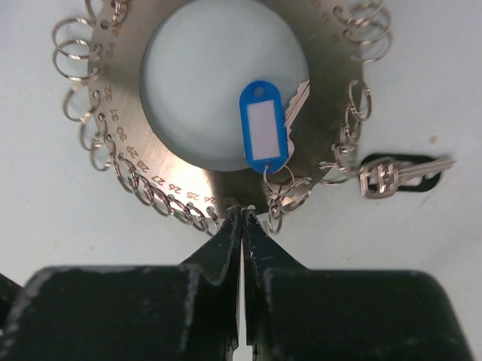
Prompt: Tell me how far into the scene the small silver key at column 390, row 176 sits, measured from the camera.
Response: About 17.2 centimetres.

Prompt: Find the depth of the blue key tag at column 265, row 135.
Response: The camera is 15.5 centimetres from the blue key tag at column 265, row 135.

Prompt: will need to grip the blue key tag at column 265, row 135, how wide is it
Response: About 2.2 centimetres.

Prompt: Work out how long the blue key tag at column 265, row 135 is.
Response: It measures roughly 4.9 centimetres.

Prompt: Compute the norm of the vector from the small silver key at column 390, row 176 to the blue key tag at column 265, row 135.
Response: That's roughly 7.9 centimetres.

